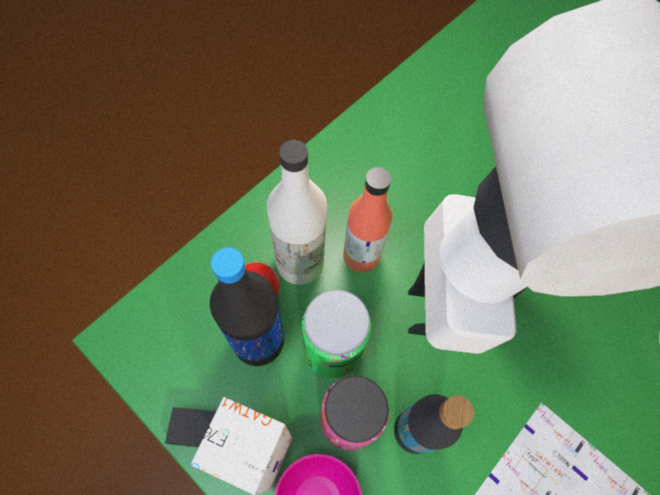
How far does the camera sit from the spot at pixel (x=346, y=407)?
approximately 586 mm
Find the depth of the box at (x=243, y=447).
approximately 494 mm
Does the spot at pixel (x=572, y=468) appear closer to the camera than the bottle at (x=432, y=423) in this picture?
no
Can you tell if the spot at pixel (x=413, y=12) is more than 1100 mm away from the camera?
yes
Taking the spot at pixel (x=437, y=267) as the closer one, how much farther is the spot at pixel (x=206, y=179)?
approximately 1302 mm
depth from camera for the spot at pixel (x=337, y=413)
approximately 583 mm
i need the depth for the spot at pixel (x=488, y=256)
approximately 333 mm
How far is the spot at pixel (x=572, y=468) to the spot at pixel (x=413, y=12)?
approximately 1880 mm
